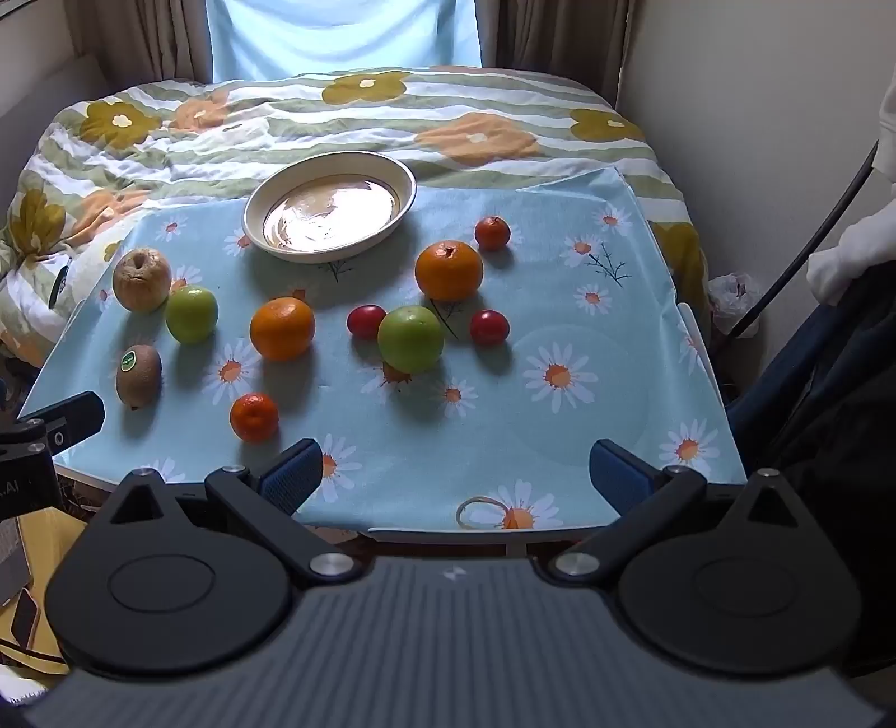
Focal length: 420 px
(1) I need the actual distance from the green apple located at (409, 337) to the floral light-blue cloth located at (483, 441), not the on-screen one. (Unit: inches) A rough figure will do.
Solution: 4 in
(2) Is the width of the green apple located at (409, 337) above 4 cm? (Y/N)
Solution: Y
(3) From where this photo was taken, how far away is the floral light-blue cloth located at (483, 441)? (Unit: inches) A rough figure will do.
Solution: 12 in
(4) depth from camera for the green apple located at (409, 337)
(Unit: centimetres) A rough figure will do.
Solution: 32 cm
